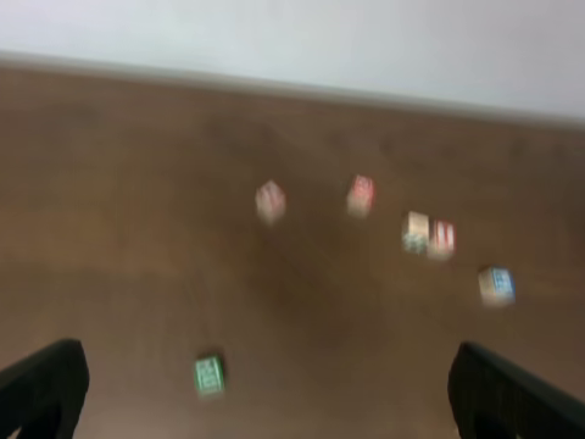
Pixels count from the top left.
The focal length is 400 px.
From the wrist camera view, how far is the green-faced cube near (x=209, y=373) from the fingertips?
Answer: 38.5 centimeters
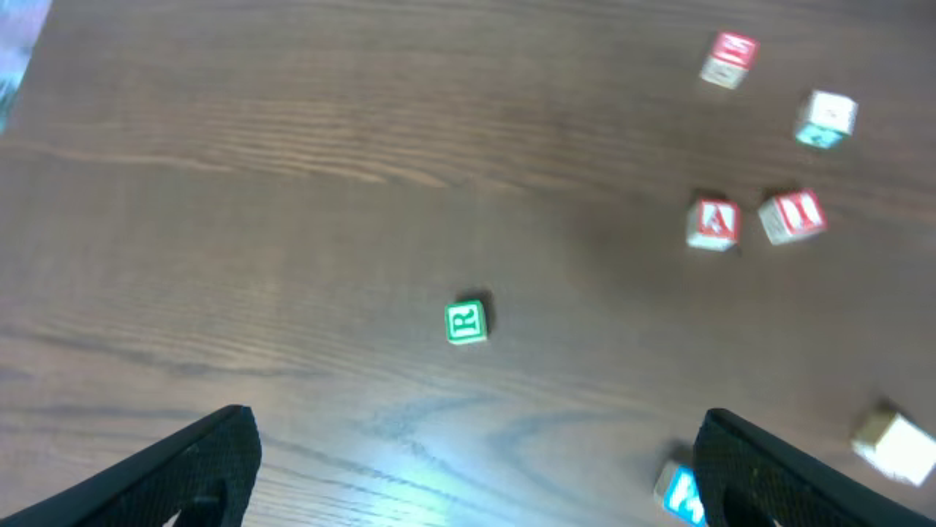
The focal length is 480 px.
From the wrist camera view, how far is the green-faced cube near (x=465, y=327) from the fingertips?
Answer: 28.6 centimeters
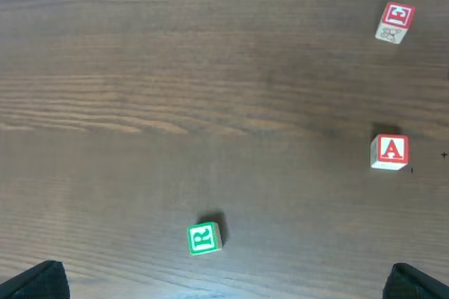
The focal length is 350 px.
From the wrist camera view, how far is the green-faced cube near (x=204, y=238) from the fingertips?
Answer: 27.3 centimeters
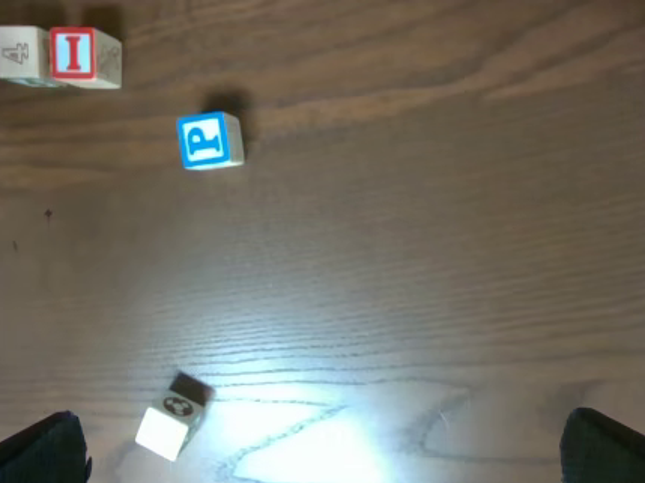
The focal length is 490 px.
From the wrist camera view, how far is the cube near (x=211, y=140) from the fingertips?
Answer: 22.9 centimeters
